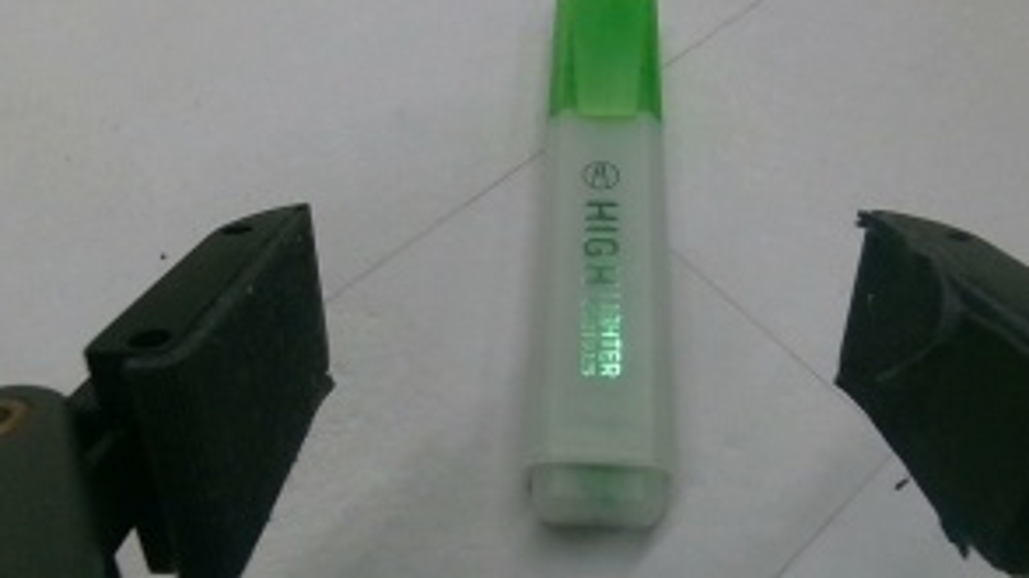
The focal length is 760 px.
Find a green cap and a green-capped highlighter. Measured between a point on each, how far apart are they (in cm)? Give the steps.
Green cap: pixel (603, 57), depth ≈ 16.2 cm
Green-capped highlighter: pixel (600, 404), depth ≈ 12.6 cm
Offset in the image plane ≈ 7.1 cm
Depth offset = 16.2 - 12.6 = 3.6 cm
Total distance = sqrt(offset in the image plane^2 + depth offset^2) = sqrt(7.1^2 + 3.6^2) = 8.0 cm
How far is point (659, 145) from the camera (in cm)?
15.3
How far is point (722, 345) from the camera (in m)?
0.146
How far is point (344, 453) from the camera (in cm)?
13.7
